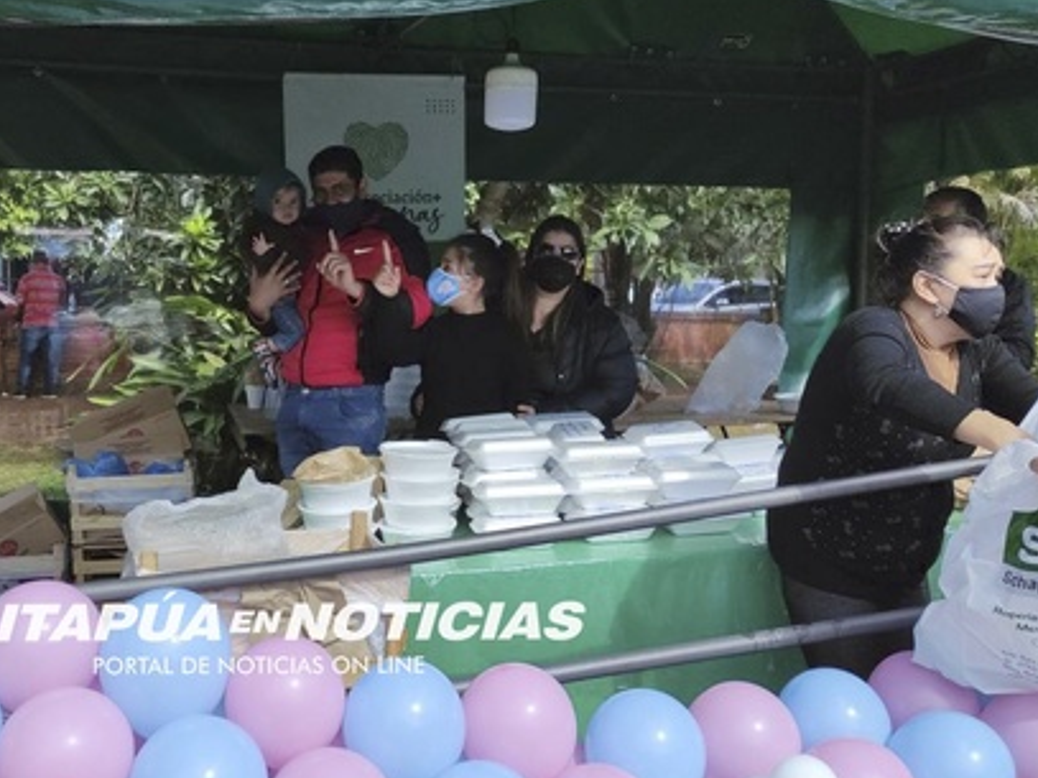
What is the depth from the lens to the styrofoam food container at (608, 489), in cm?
294.0
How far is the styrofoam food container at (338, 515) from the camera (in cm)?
286.9
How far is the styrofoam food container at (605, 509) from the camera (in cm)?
296.3
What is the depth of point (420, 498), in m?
2.906
